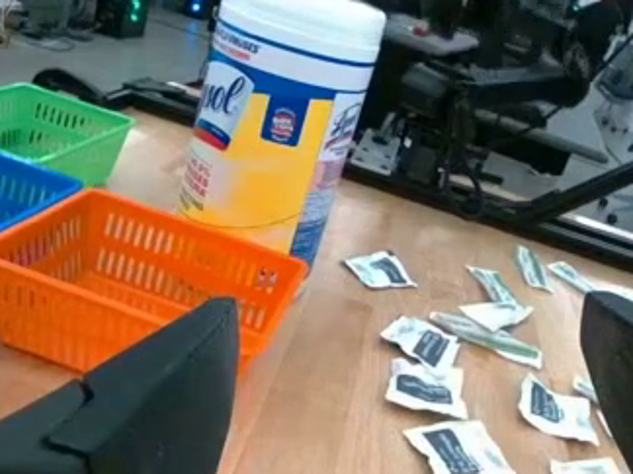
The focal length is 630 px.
what is distance of the point at (x=127, y=61) to the camera
358.9 centimetres.
From this vantage point, how far off is the point at (x=124, y=158)?
61.2 centimetres.
What's the distance to the point at (x=73, y=53) from the camera position?
341.6 centimetres.
Which sits in front relative to the camera, the point at (x=51, y=416) or the point at (x=272, y=92)?
The point at (x=51, y=416).
Give me the depth of the point at (x=520, y=227).
73.5 centimetres.
